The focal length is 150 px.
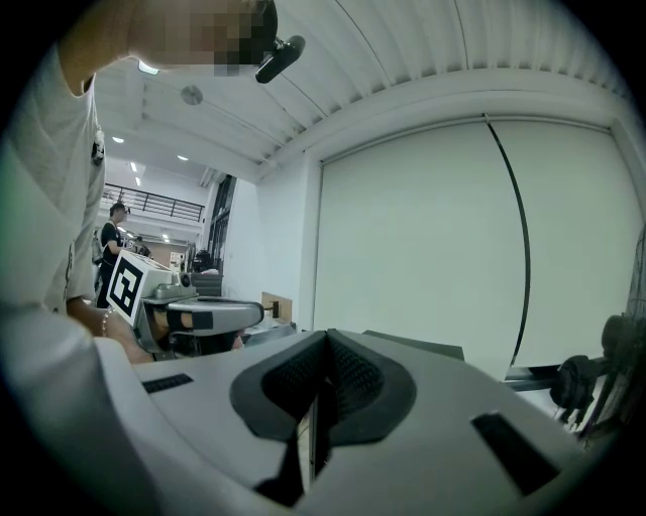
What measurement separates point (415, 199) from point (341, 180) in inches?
29.31

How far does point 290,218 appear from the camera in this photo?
1.573 metres

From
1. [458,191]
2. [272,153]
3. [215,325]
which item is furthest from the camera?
[272,153]

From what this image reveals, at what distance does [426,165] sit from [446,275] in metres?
0.851

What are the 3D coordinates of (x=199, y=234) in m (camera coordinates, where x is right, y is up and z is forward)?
(-5.248, 0.932, 5.321)

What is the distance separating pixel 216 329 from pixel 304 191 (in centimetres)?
151.2

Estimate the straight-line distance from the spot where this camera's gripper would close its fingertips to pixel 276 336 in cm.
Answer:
121.3

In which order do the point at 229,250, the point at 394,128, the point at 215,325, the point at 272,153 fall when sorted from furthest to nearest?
the point at 229,250 > the point at 272,153 > the point at 394,128 > the point at 215,325

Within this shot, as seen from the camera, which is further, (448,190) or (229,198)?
(229,198)

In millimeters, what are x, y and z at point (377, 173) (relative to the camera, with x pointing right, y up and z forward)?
(465, 737, 1223)

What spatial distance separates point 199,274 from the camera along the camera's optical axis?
177.0 centimetres

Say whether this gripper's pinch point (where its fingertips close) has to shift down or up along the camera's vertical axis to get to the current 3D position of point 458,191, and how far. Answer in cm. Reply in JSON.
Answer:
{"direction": "up", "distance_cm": 51.0}

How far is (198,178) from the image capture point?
5.054 m

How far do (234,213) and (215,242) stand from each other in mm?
2408

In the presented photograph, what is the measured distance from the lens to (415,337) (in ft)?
3.090

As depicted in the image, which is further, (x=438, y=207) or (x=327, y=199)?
(x=327, y=199)

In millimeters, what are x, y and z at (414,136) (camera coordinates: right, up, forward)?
(782, 1050, 1015)

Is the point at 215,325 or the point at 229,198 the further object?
the point at 229,198

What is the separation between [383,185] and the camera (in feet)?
3.889

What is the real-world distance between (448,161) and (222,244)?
4.831 m

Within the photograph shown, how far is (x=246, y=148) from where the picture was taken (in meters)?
1.684

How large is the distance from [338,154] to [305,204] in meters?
0.675

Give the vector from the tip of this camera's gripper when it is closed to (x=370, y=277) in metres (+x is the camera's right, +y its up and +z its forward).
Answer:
(0.379, -0.118, 1.087)

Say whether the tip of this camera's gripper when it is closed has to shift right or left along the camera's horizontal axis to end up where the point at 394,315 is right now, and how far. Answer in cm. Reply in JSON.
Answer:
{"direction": "right", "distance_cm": 53.1}

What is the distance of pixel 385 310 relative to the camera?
109.9 cm

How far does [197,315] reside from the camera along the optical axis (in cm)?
12.5

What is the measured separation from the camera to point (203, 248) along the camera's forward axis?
190.66 inches
